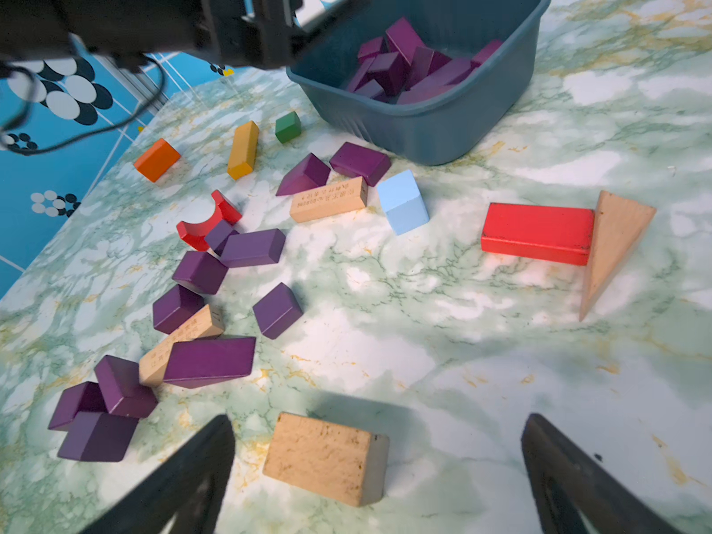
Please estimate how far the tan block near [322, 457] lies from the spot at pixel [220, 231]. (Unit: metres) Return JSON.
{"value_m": 0.237}
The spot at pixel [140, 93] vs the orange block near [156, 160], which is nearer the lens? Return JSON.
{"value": "orange block near [156, 160]"}
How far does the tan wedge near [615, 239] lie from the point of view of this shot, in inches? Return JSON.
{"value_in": 5.8}
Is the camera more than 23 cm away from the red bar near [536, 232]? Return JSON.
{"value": false}
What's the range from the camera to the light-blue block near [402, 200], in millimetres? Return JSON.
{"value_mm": 216}
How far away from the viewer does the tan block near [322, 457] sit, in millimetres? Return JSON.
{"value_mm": 154}
